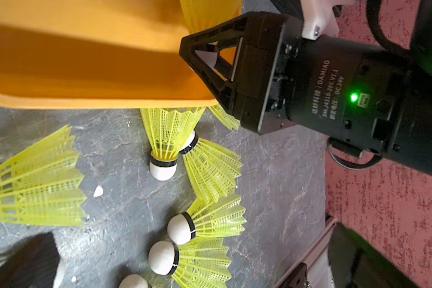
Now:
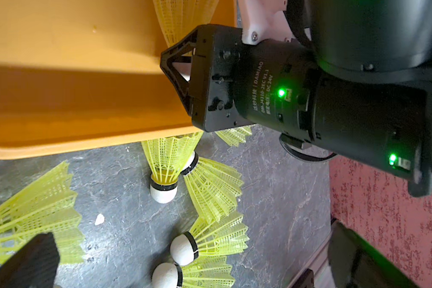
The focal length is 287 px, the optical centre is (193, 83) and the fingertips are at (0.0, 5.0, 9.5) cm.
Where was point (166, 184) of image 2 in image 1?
[166, 160]
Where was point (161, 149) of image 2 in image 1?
[162, 123]
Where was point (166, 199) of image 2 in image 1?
[165, 177]
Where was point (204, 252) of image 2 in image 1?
[201, 232]
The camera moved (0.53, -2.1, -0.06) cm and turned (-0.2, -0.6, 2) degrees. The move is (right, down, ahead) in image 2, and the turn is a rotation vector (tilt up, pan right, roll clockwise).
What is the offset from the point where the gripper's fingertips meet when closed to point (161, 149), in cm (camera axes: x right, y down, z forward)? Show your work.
Match in image 1: (162, 123)
Lens distortion: small, but non-square pixels can throw off triangulation
Estimated depth ≈ 26.4 cm
Right of the camera ≈ -3.0 cm
Down from the camera ≈ 5.7 cm
Offset = (right, down, depth) − fingertips = (-3.0, 5.7, 26.4) − (0.0, 5.0, 9.5) = (-3.0, 0.7, 16.9) cm
Between the fingers? no
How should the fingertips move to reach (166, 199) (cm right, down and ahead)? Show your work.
Match in image 1: (165, 177)
Lens distortion: small
Corrected for the turn = (165, 177) rotated by (0.2, 0.6, -2) degrees = (171, 177)
Shift in y = 177 − 199 = -22 px
Pixels from centre = 177 − 83 = 94 px
Depth = (focal length × move down − pixels from centre × move ahead) ÷ shift = (287 × (-2.1) − 94 × (-0.06)) ÷ (-22) = (-602.7 − (-5.64)) ÷ (-22) = -597.06 ÷ (-22) = 27.1 cm
Right of the camera ≈ -2.6 cm
Down from the camera ≈ 10.3 cm
Offset = (right, down, depth) − fingertips = (-2.6, 10.3, 27.1) − (0.0, 5.0, 9.5) = (-2.6, 5.3, 17.6) cm
Between the fingers? no
